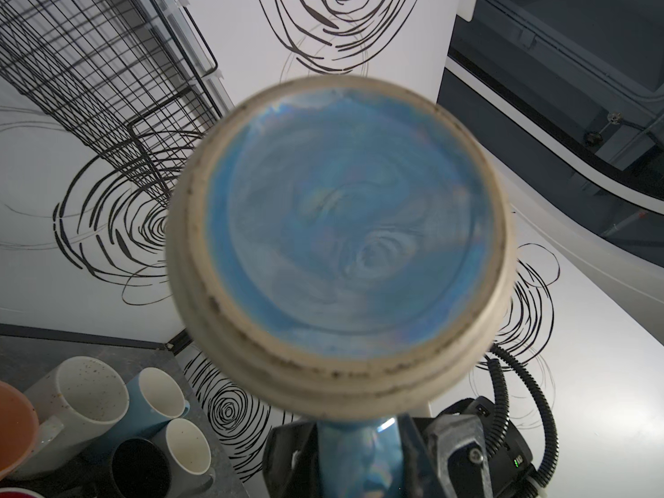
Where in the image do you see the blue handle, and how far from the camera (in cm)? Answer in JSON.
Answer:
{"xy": [362, 468], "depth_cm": 6.8}

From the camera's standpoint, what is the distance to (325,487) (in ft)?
0.228

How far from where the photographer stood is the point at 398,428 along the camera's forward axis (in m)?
0.074

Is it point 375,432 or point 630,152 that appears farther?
point 630,152

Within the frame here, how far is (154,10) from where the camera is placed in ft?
1.045

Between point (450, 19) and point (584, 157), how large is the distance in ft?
5.194

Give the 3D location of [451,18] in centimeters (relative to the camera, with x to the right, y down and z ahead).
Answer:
(25.7, -45.8, 61.9)

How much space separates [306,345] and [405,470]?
1.62 inches

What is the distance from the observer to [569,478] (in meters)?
0.597

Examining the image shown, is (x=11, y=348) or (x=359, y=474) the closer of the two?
(x=359, y=474)

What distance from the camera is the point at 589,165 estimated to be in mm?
1602

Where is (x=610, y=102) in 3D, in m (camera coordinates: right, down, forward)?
(1.746, -0.861, 1.717)

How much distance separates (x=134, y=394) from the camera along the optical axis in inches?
16.89

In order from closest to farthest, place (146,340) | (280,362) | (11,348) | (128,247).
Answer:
(280,362)
(11,348)
(128,247)
(146,340)

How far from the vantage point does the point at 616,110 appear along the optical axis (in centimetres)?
171.2

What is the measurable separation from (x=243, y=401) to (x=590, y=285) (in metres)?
0.936

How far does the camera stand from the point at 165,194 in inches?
20.70

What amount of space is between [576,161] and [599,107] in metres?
0.558
